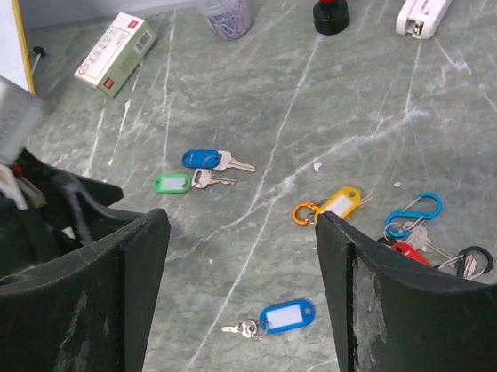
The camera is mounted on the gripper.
(1) What is the longest dimension of the small box located at column 127, row 39? No need to be exact.
Solution: approx. 11 centimeters
(2) How wide is the small box located at column 127, row 39 from the gripper's point of view? No need to be exact.
Solution: approx. 6 centimeters
(3) I need to know which is nearer the camera, the small box located at column 127, row 39 or the blue carabiner located at column 407, row 214.
Solution: the blue carabiner
(4) Find the distance between the small box located at column 127, row 39 and the blue carabiner located at column 407, row 214. No need to be exact.
Solution: approx. 40 centimeters
